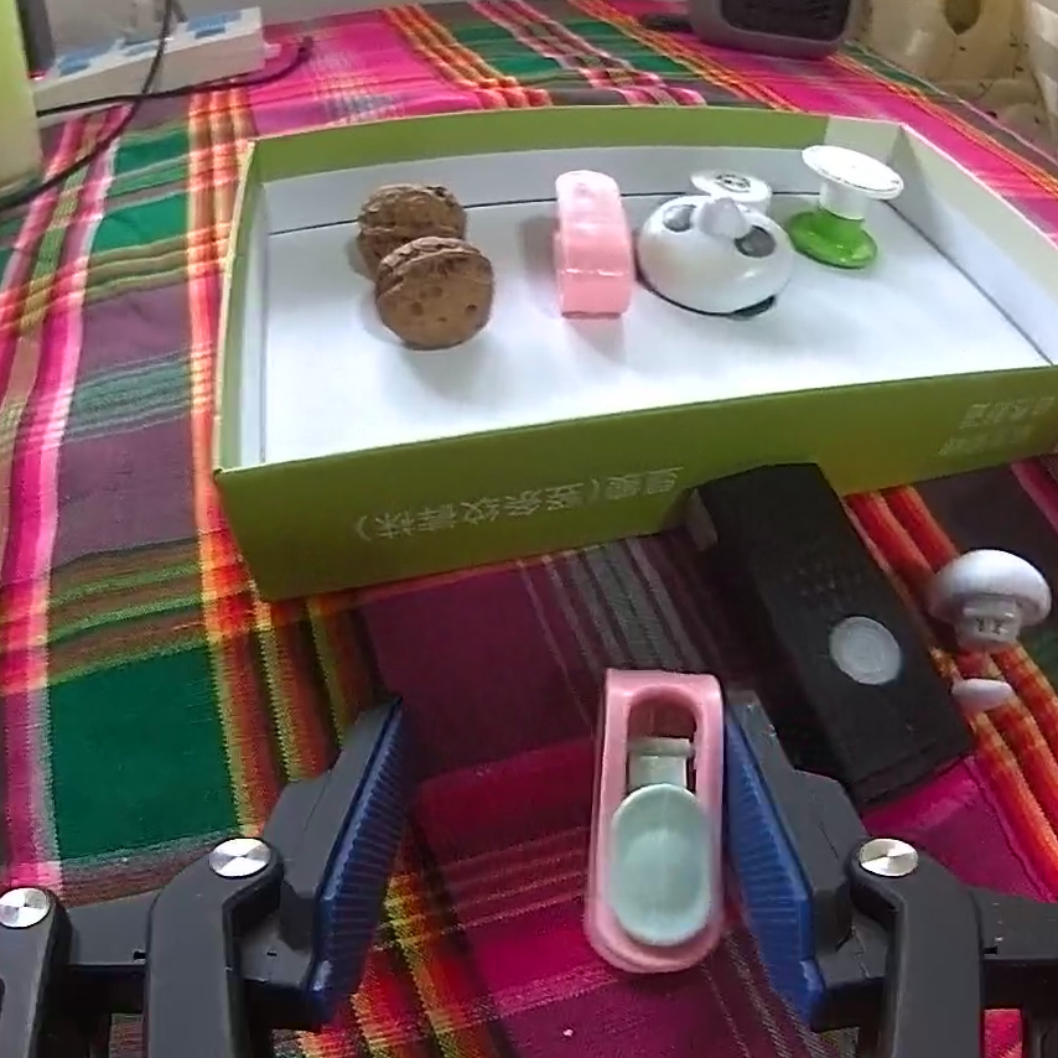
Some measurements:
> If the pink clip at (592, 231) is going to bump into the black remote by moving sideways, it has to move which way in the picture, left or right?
right
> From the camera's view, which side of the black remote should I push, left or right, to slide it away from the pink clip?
left
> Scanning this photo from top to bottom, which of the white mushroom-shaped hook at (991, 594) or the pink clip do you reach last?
the white mushroom-shaped hook
